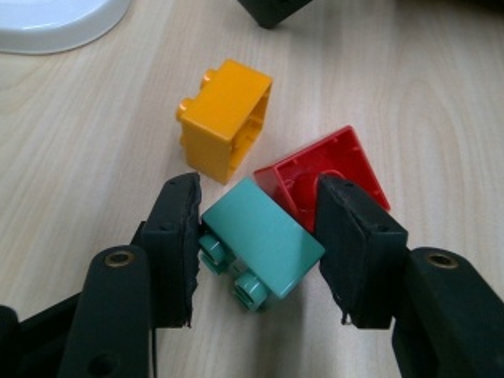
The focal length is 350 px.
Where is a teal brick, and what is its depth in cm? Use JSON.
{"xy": [261, 241], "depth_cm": 8.8}
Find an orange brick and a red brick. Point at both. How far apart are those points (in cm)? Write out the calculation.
Orange brick: pixel (226, 116), depth: about 11.6 cm
Red brick: pixel (325, 164), depth: about 11.2 cm
Offset in the image plane: about 3.6 cm
Depth offset = 11.6 - 11.2 = 0.4 cm
Distance = sqrt(offset in the image plane^2 + depth offset^2) = sqrt(3.6^2 + 0.4^2) = 3.6 cm
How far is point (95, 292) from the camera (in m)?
0.060
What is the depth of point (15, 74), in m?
0.161
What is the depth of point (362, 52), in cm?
17.5
